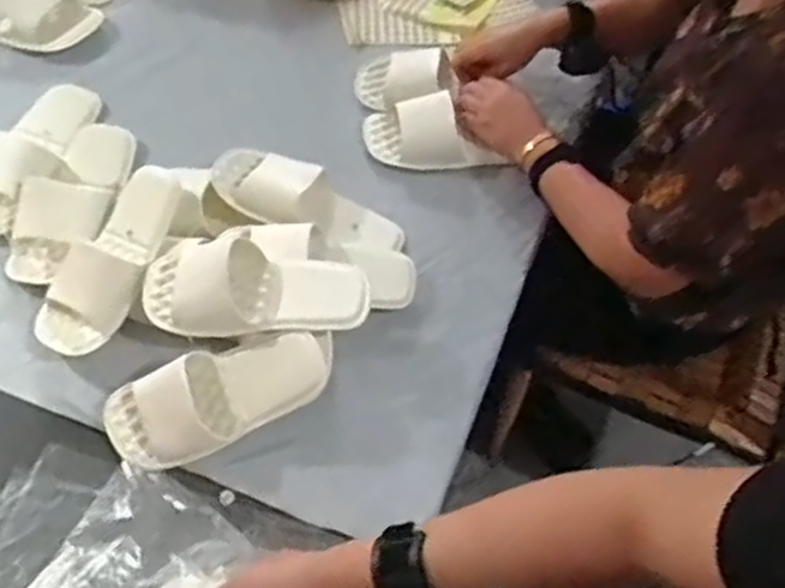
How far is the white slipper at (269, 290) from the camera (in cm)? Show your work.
Opposite edges: (143, 287), (369, 287)
Real span across the line of sight ≈ 23.3 cm
Span in pixels = 369 − 143 = 226 px
Focal length ≈ 810 px
Distance = focal length × real span / span in pixels = 810 × 23.3 / 226 = 83.5 cm
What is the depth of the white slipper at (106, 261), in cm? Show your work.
Opposite edges: (159, 166), (64, 356)
Real span across the line of sight ≈ 22.8 cm
Span in pixels = √((159 − 64)² + (356 − 166)²) = 212 px
Distance = focal length × real span / span in pixels = 810 × 22.8 / 212 = 87.1 cm
